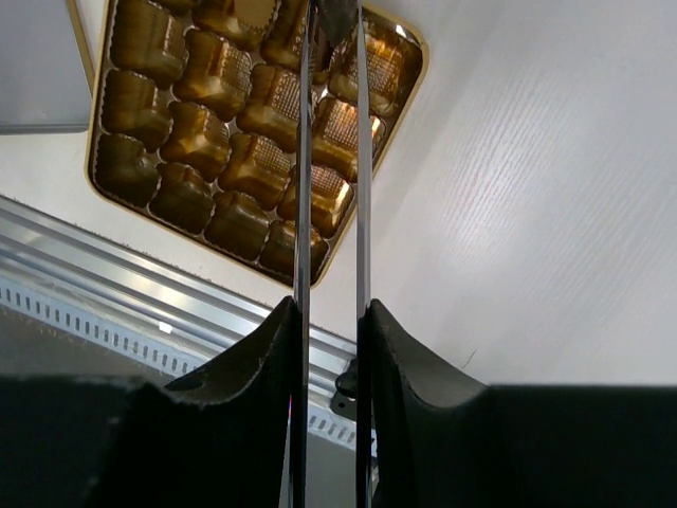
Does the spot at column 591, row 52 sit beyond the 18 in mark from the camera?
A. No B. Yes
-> A
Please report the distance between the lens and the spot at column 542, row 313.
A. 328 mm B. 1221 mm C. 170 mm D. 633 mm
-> A
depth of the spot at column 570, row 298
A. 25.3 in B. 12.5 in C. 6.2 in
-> B
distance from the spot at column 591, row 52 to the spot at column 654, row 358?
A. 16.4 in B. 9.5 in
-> B
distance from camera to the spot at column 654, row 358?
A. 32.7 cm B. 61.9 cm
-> A
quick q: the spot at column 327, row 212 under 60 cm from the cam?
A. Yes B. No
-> A
